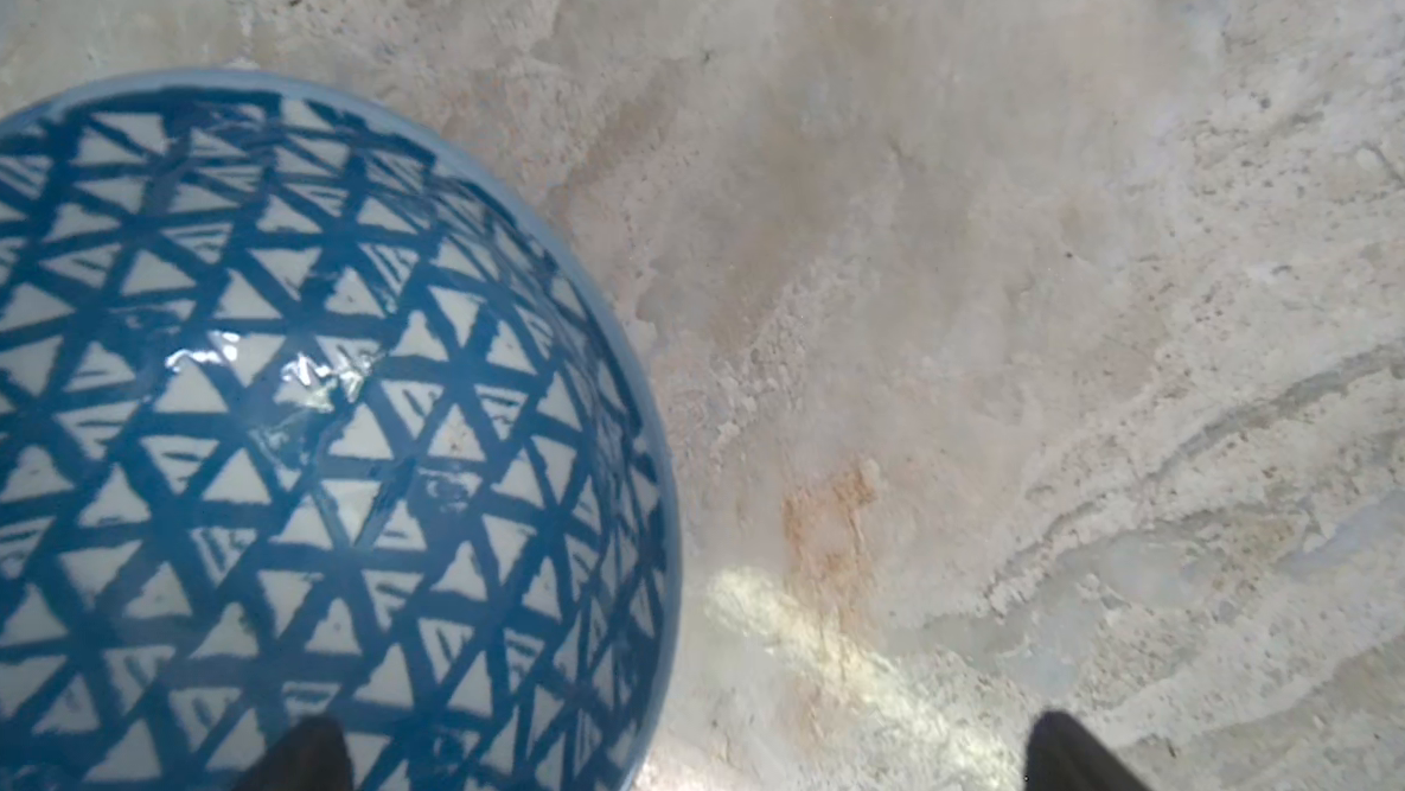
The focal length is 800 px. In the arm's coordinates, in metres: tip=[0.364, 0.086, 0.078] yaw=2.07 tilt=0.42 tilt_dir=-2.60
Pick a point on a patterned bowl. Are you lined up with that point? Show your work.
Patterned bowl: pixel (227, 455)
Where the gripper would land: (681, 711)
Error right in the picture ≈ -0.086 m
Error up in the picture ≈ 0.022 m
Picture right, in the arm's axes = (cos(yaw), sin(yaw)) = (cos(2.07), sin(2.07)) = (-0.479, 0.878)
Picture up, in the arm's axes = (-sin(yaw), cos(yaw)) = (-0.878, -0.479)
Move = error right × picture right + error up × picture up = -0.086 × (-0.479, 0.878) + 0.022 × (-0.878, -0.479) = (0.022, -0.086) m
Target = tip + move = (0.364, 0.086) + (0.022, -0.086) = (0.386, 0.000) m
Length of the move = √(0.022² + (-0.086)²) = 0.089 m
Lined up (within 0.02 m)? 0.089 ≥ 0.02, so no
